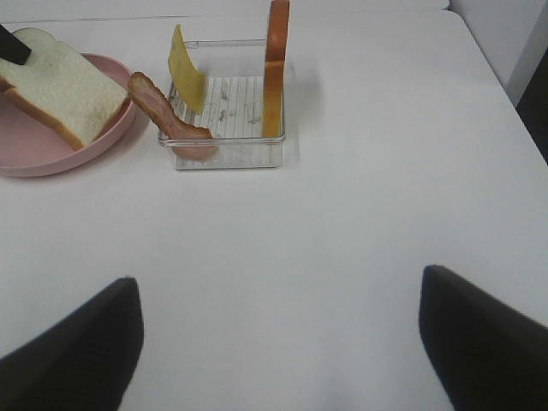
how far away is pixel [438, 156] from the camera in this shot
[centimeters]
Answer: 47.7
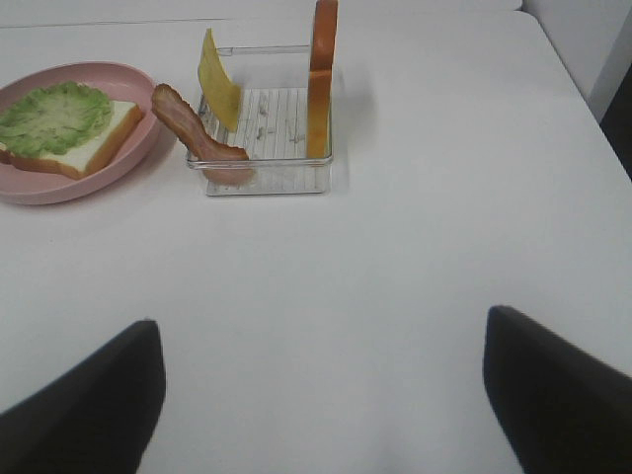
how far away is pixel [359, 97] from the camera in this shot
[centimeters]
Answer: 56.9
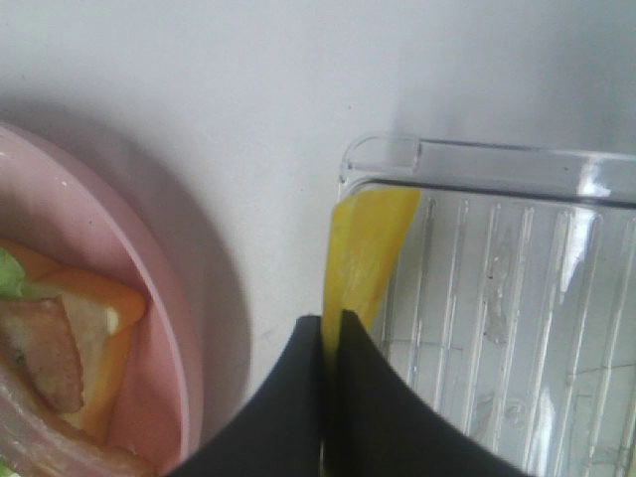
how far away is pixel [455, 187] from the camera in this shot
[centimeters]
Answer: 17.7
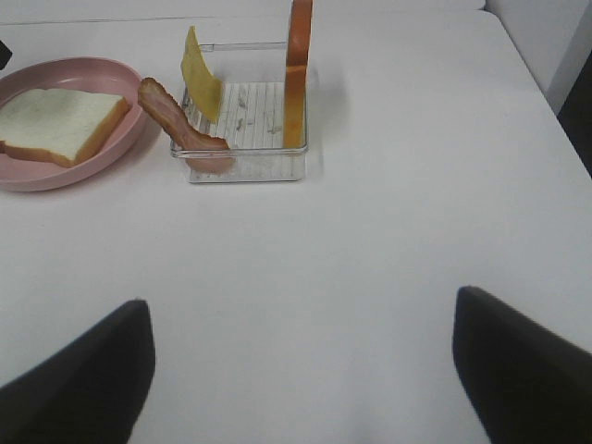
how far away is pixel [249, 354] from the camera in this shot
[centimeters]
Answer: 35.7
